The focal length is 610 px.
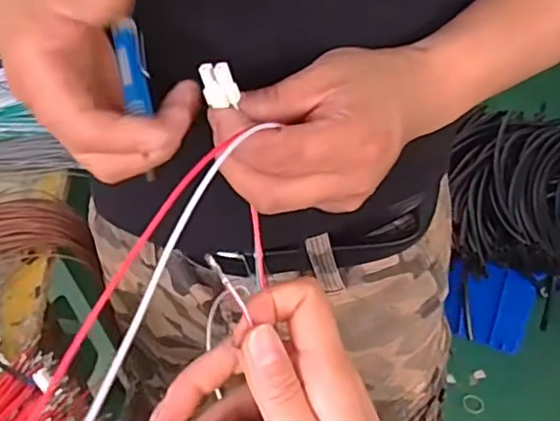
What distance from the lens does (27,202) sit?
0.718 m

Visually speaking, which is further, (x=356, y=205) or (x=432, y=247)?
(x=432, y=247)

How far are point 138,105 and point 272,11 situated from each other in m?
0.147

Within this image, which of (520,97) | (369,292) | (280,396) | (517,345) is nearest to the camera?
(280,396)

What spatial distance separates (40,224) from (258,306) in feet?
1.635

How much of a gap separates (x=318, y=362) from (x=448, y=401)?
1.214m

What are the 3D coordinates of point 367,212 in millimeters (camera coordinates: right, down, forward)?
(74, 2, 512)

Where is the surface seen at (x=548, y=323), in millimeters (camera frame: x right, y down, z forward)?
(619, 262, 1402)

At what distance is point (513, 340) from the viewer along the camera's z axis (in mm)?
1427

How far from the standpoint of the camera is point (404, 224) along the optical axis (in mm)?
519

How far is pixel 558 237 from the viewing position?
1.320 meters

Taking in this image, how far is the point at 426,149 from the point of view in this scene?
1.650ft

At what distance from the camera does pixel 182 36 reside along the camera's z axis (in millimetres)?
392

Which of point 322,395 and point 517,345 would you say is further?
point 517,345

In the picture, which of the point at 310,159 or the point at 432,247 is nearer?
the point at 310,159

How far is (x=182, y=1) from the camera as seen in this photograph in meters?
0.389

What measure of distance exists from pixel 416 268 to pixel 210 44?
0.277 metres

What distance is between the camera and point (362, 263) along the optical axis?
529mm

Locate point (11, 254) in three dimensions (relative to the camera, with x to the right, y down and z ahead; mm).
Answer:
(-293, 48, 662)

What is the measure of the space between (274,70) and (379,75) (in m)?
0.114

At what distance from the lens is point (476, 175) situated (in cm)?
142.2

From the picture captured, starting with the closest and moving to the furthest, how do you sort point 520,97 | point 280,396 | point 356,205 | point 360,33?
point 280,396 < point 356,205 < point 360,33 < point 520,97

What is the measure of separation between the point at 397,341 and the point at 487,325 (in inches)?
35.88
